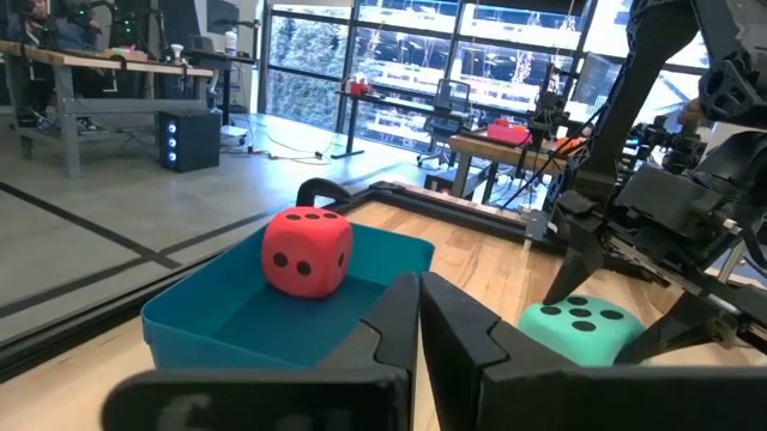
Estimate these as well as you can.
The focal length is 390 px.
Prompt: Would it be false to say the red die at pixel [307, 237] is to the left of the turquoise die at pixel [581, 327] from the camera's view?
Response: no

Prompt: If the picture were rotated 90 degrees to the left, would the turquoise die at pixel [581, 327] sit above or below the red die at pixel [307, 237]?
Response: above

